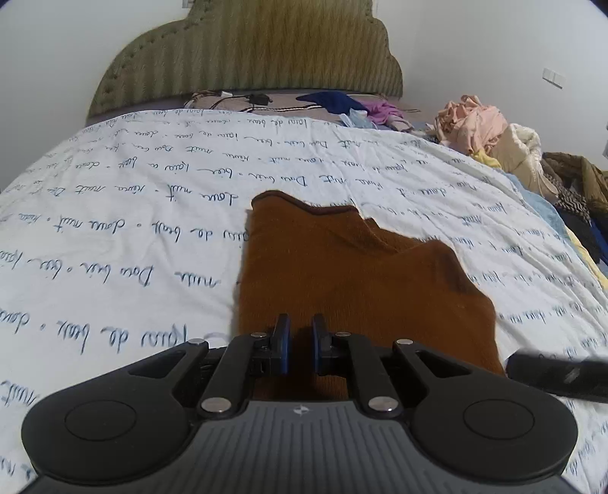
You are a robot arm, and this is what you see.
* **pixel column 467, row 292 camera range:** 9.3 inches
* **range to the white bedsheet located at column 132, row 213:** 10.8 inches
* **closer one (pixel column 362, row 133, pixel column 197, row 126):** pixel column 197, row 126
* **farther one between pixel column 192, row 119 and pixel column 147, row 377:** pixel column 192, row 119
* **viewer distance to pixel column 69, row 273:** 7.8 inches
* **distance between pixel column 197, row 126 and the white bedsheet located at column 132, row 213:** 11.3 inches
* **pixel column 311, row 146 depth from viewpoint:** 19.6 inches
